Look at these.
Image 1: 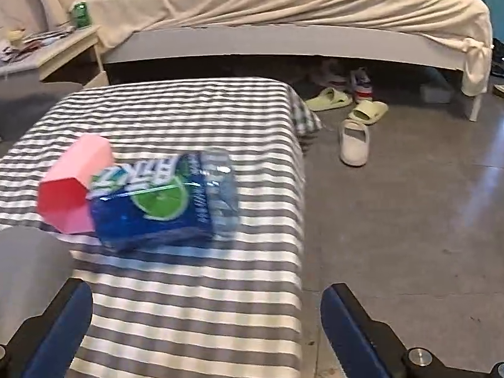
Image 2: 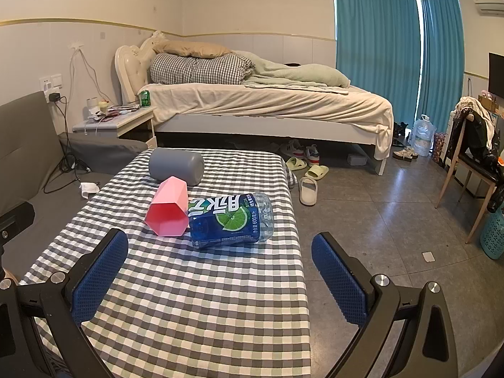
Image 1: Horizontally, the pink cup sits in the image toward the left.
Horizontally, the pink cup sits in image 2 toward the left.
